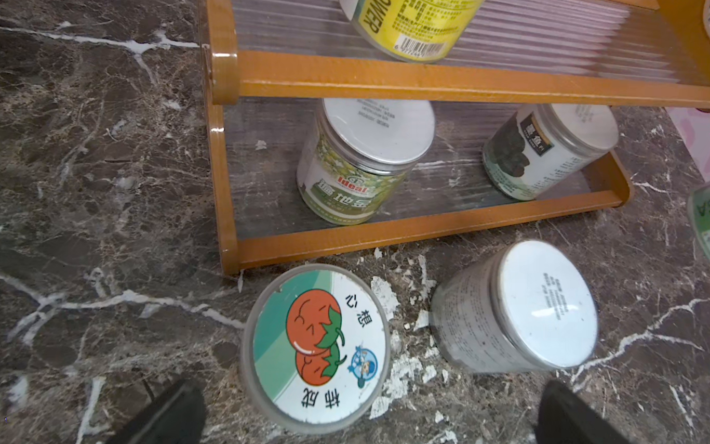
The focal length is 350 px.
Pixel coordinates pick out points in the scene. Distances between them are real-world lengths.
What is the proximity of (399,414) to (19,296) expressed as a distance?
0.889 ft

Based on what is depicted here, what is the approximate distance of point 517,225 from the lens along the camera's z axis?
1.291 feet

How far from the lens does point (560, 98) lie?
238 millimetres

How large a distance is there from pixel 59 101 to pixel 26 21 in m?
0.09

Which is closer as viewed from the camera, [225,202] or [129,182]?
[225,202]

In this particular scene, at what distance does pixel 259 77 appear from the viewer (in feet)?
0.52

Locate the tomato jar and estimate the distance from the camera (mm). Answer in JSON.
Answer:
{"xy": [317, 348], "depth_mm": 196}

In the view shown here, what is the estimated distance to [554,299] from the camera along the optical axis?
0.803 feet

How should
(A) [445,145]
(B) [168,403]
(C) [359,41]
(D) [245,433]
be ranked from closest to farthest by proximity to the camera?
(B) [168,403] → (C) [359,41] → (D) [245,433] → (A) [445,145]

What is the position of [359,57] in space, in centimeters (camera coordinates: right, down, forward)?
(0.2, -8.5, 18.7)

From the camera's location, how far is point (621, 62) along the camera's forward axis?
292 mm

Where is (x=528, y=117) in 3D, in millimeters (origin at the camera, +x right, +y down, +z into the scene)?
(168, -94, 325)

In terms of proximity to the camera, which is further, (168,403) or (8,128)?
(8,128)

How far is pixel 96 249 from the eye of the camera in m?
0.26

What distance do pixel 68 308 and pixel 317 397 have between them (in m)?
0.18

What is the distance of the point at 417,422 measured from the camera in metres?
0.28

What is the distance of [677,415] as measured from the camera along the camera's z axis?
1.211 feet

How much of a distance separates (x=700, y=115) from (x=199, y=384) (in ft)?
3.07
